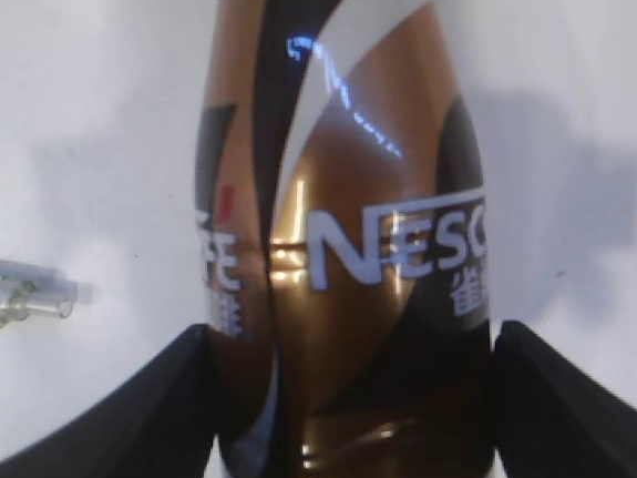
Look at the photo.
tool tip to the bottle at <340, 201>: 0.046 m
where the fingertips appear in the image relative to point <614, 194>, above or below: below
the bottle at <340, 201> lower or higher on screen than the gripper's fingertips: higher
